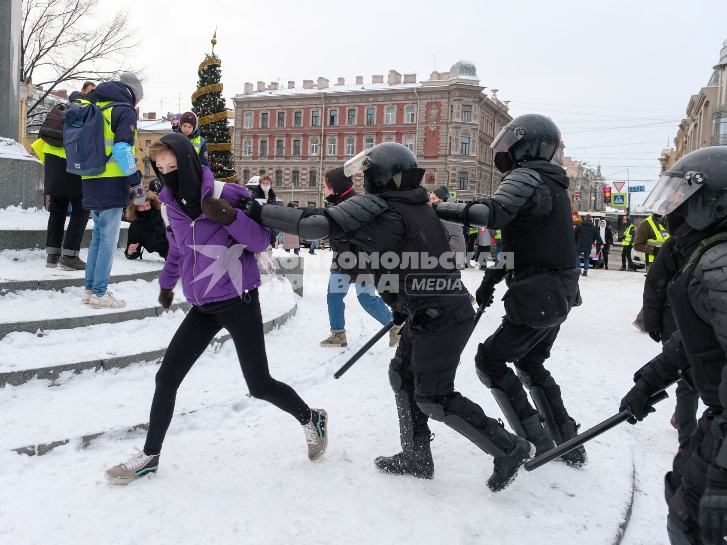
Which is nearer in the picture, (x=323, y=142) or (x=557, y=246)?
(x=557, y=246)

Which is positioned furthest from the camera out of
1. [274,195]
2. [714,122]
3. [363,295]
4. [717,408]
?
[714,122]

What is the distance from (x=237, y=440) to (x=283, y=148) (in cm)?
5664

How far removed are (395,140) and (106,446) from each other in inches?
2169

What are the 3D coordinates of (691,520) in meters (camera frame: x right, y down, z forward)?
(1.14, 0.86, 1.90)

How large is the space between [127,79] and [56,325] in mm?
2623

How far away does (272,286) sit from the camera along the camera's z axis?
8.66 m

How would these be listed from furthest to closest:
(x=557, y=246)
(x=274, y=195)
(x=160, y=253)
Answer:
(x=274, y=195)
(x=160, y=253)
(x=557, y=246)

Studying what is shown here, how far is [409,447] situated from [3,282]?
13.2 feet

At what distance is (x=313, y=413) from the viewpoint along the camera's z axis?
3231mm

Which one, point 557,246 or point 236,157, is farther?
point 236,157

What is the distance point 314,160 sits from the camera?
186ft

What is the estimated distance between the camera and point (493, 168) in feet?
198

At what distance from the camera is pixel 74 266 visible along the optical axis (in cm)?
563

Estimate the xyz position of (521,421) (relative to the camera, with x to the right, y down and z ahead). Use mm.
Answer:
(938, 884, 3217)

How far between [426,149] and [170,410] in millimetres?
52659

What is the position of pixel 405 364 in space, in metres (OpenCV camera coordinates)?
(0.24, 0.53, 3.13)

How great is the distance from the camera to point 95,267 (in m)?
4.95

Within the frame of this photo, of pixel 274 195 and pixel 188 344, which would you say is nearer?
pixel 188 344

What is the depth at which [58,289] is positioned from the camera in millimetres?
5187

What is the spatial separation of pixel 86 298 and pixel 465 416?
3.84 meters

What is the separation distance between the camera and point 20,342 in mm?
4209

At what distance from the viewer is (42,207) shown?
7386 mm
